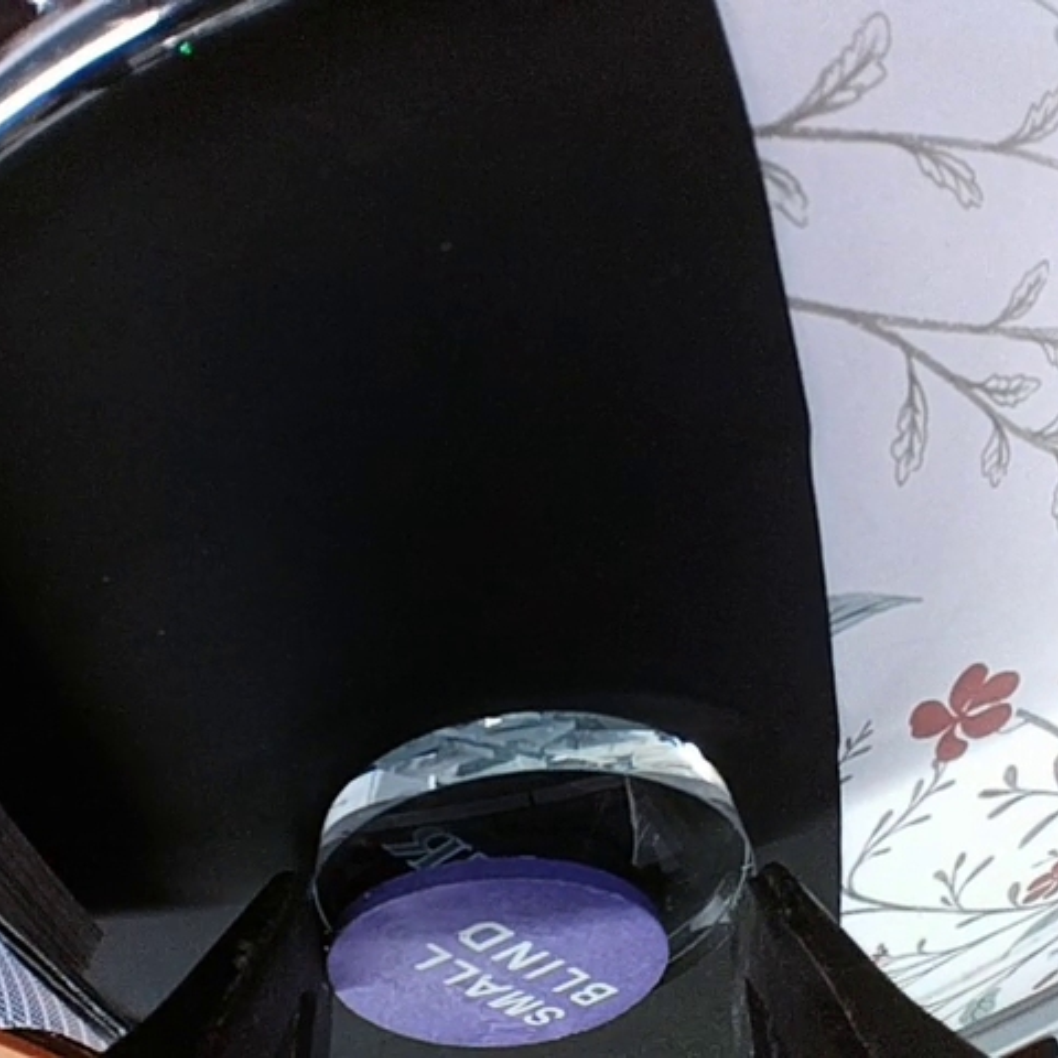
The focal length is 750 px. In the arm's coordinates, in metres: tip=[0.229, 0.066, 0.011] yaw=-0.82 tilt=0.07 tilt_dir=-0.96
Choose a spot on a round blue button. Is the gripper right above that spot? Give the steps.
Round blue button: at (499, 893)
Where the gripper would land: (532, 908)
Gap right in the picture ≈ -0.004 m
Gap up in the picture ≈ 0.015 m
Picture right, in the arm's axes = (cos(yaw), sin(yaw)) = (cos(-0.82), sin(-0.82)) = (0.682, -0.731)
Picture up, in the arm's axes = (-sin(yaw), cos(yaw)) = (0.731, 0.682)
Move = gap right · picture right + gap up · picture up = -0.004 · (0.682, -0.731) + 0.015 · (0.731, 0.682) = (0.008, 0.013) m
Target = tip + move = (0.229, 0.066) + (0.008, 0.013) = (0.237, 0.079) m
Distance to move = √(0.008² + 0.013²) = 0.015 m
Lined up (within 0.02 m)? 0.015 < 0.02, so yes
